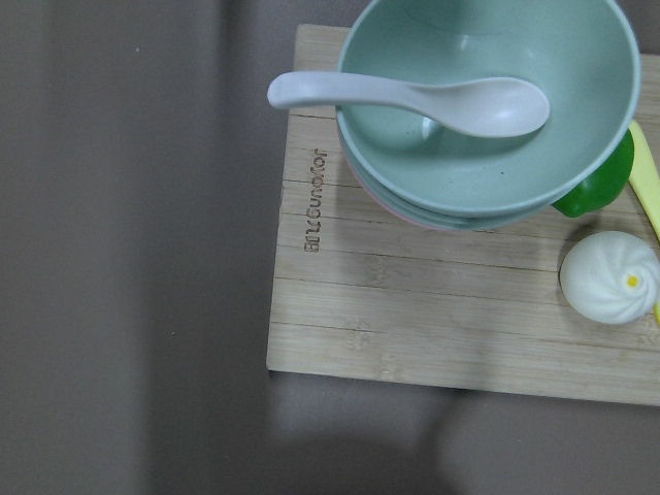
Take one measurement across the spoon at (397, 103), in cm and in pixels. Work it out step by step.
Actual size ≈ 15.0 cm
Edge pixels: (268, 99), (548, 109)
Size in pixels = √((548 − 268)² + (109 − 99)²) = 280 px
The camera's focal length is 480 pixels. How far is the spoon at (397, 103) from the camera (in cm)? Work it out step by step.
Depth = focal length × actual size / size in pixels = 480 × 15.0 / 280 = 25.7 cm
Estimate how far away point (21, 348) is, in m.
0.342
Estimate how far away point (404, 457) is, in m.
0.336
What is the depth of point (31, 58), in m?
0.340
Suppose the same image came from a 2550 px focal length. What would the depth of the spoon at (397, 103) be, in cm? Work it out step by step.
Depth = focal length × actual size / size in pixels = 2550 × 15.0 / 280 = 136.6 cm
